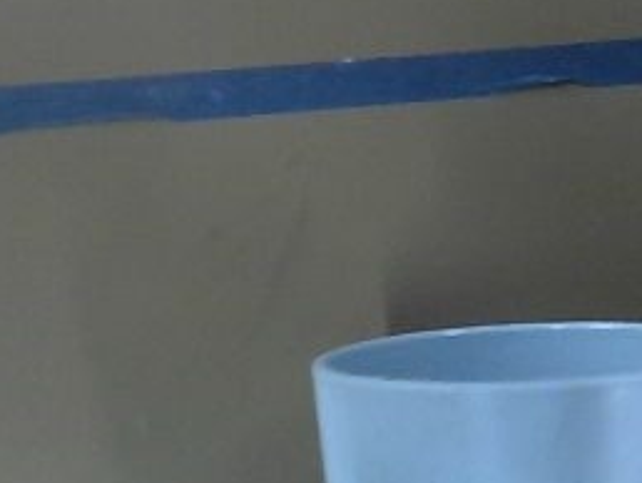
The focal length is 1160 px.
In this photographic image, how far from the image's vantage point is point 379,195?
25.1 cm

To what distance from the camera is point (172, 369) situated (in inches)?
9.75

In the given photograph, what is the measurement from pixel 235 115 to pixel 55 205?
41mm

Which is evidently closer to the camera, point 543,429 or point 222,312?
point 543,429

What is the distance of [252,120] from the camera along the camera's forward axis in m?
0.251

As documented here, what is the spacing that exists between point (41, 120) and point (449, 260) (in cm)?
8.9

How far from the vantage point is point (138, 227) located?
0.249 meters

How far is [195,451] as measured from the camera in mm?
247

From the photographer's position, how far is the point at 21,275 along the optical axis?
0.814ft

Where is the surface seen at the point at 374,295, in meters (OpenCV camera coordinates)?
(0.012, 0.011, 0.250)

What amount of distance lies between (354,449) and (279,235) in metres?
0.064

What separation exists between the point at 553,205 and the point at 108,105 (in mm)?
96

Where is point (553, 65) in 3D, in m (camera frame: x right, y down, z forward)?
(0.051, -0.038, 0.254)

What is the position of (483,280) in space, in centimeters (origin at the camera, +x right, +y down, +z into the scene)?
(3.5, 0.8, 25.0)

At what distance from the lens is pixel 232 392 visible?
0.248 m

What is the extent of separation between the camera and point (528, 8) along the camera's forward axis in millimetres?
254

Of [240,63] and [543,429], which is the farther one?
[240,63]

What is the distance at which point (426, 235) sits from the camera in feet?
0.822

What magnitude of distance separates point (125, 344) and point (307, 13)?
0.079 m
